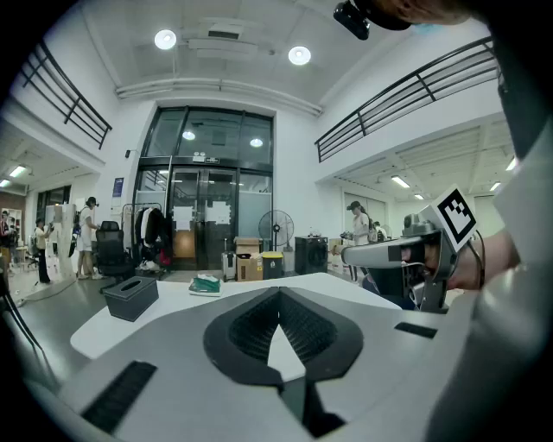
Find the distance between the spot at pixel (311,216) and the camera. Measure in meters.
Roughly 3.451 m
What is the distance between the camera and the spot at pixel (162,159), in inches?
Roughly 93.8 in
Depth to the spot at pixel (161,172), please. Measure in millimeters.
Roughly 2459 mm
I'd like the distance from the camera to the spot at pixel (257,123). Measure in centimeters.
Roughly 341.9 cm
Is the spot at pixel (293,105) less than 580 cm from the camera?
Yes
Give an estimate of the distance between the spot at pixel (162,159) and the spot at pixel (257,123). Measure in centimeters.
Roughly 285.8 cm
